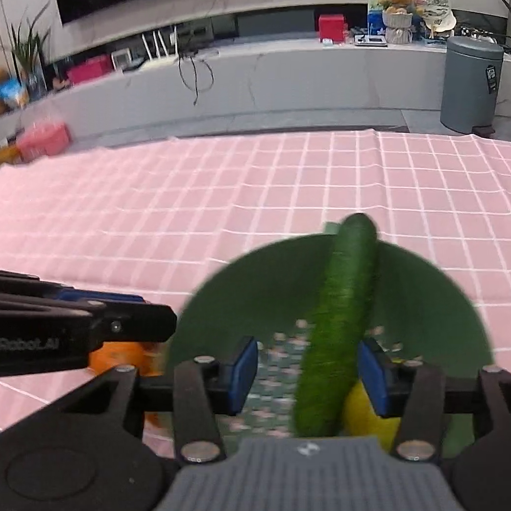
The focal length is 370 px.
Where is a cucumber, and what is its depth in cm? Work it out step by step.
Pixel: (338, 320)
Edges: (312, 321), (364, 332)
Size in pixels = sqrt((364 - 312)^2 + (332 - 321)^2) = 53 px
Physical size ≈ 3.4 cm
Depth = focal length * physical size / size in pixels = 370 * 3.4 / 53 = 23.7 cm
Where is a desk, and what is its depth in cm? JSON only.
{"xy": [266, 183], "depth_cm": 47.2}
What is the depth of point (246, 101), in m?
1.635
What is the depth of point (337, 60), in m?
1.482
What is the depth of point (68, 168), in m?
0.587
